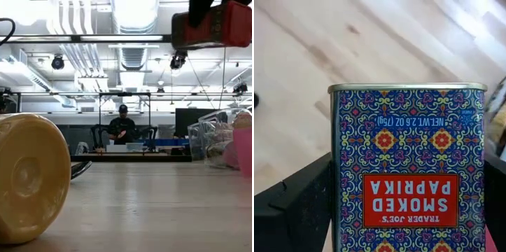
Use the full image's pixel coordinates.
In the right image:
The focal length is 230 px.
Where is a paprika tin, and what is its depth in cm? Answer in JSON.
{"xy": [407, 168], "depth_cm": 8.9}
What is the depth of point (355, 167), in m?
0.089
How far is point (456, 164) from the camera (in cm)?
8.9
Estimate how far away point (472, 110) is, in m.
0.089
